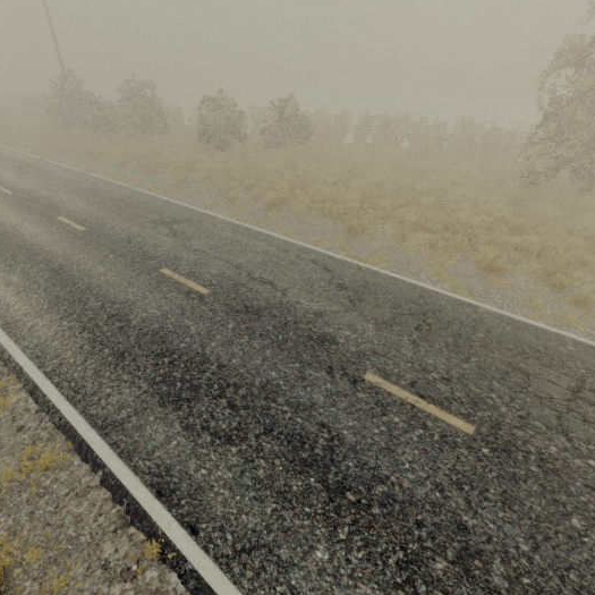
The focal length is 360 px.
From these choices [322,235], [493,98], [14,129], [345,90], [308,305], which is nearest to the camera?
[308,305]

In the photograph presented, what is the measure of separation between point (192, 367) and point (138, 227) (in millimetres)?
6965

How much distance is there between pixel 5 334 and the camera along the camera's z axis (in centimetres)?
706

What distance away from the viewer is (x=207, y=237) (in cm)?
1089

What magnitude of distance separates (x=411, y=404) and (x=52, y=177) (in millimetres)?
18066

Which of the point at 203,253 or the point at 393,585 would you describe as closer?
the point at 393,585

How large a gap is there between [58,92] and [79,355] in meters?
27.6

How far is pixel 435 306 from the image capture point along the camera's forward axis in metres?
8.11

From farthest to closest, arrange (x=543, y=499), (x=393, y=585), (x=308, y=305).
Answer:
(x=308, y=305) > (x=543, y=499) > (x=393, y=585)

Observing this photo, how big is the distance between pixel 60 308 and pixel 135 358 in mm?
2740

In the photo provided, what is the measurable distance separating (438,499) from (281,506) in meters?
1.94

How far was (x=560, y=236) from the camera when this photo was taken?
10.7 metres

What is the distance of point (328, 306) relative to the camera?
7924mm

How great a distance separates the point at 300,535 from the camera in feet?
13.5

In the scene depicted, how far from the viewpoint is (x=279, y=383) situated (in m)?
6.01

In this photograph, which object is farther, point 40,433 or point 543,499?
point 40,433

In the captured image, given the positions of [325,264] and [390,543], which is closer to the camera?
[390,543]

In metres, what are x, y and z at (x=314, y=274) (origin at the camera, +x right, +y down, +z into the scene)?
(0.39, -0.55, 9.13)

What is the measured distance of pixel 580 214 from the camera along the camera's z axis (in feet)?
43.0

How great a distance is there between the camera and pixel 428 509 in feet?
14.4

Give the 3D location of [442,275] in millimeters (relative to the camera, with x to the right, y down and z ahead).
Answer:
(3648, -524, 9510)
